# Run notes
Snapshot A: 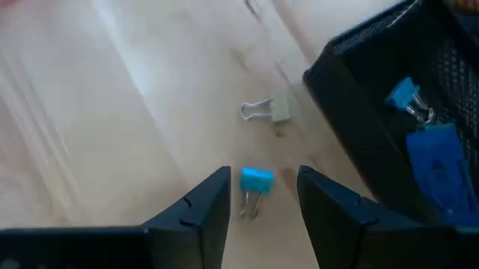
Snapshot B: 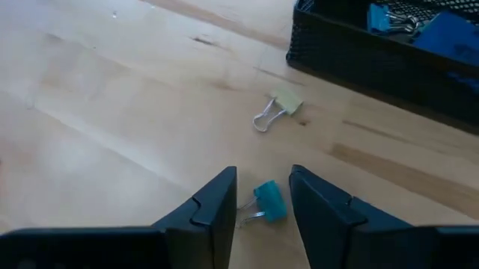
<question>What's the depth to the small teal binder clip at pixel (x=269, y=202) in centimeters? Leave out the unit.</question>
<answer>10.6</answer>
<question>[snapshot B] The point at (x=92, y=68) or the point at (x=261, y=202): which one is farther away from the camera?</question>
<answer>point at (x=92, y=68)</answer>
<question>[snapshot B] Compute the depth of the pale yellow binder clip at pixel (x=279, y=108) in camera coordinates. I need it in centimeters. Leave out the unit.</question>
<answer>11.9</answer>
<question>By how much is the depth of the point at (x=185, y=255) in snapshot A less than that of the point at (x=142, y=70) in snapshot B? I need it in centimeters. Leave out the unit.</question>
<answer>8.6</answer>
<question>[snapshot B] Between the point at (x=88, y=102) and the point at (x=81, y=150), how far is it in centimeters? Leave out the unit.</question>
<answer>2.7</answer>
